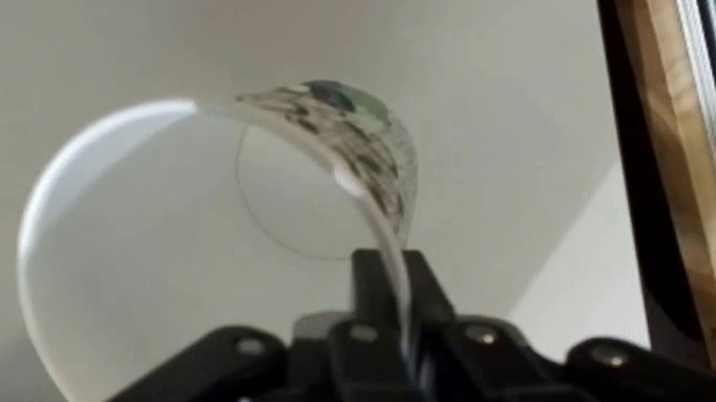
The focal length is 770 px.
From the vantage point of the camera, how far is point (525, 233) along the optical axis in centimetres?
41.3

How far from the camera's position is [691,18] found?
58.1 cm

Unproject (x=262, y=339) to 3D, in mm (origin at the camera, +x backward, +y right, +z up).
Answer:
(-123, -15, -22)

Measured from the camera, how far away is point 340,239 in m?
0.299

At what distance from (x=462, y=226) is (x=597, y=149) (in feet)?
0.294

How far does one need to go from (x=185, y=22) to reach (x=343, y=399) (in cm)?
22.5

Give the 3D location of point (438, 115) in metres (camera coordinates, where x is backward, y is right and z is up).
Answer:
(-0.369, 0.036, 0.039)

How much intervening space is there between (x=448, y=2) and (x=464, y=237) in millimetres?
113

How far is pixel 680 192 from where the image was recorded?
663mm

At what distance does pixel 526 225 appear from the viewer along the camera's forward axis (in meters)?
0.413

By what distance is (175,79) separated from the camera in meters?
0.298

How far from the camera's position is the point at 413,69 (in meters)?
0.356

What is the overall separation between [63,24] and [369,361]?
0.678 ft

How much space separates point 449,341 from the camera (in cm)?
13.4

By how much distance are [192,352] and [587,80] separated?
336mm

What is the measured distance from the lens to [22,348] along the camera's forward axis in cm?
28.7

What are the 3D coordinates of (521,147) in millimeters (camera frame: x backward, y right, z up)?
(-399, 79, 26)

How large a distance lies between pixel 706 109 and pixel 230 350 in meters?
0.579
